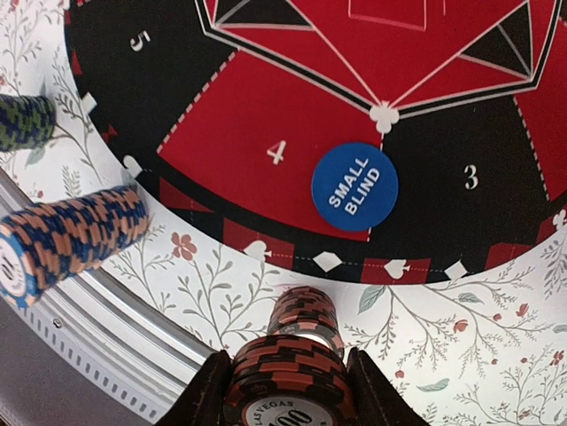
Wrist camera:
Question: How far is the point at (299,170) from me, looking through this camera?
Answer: 16.4 centimetres.

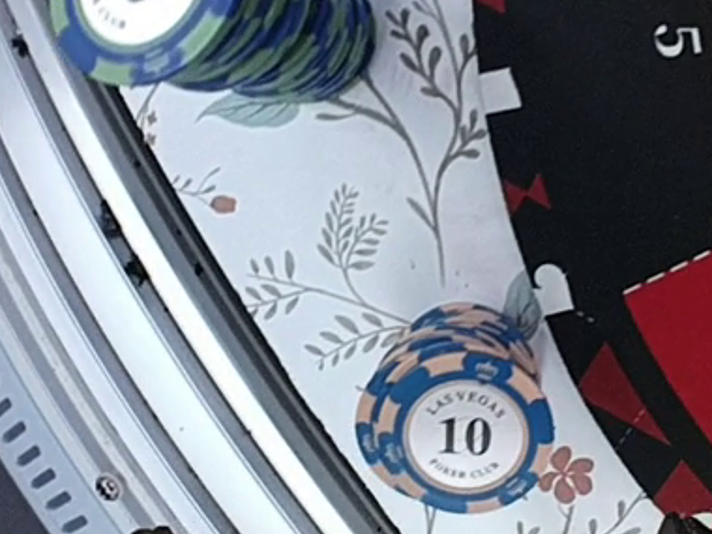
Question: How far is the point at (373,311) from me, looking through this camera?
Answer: 18.9 centimetres.

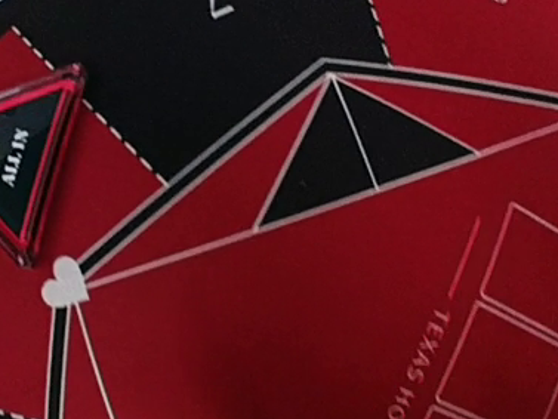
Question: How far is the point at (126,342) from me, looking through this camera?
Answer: 14.5 centimetres.

